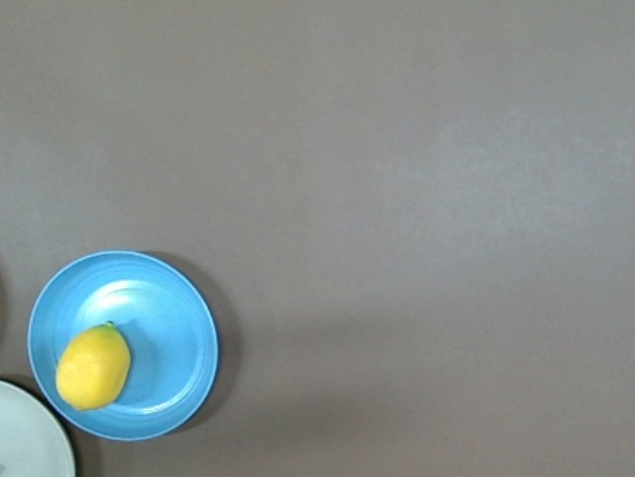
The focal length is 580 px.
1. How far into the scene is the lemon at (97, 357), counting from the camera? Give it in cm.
54.5 cm
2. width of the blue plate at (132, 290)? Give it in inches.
7.7 in
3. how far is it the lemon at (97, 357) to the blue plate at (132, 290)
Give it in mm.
82 mm
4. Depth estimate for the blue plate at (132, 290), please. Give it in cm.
59.3 cm
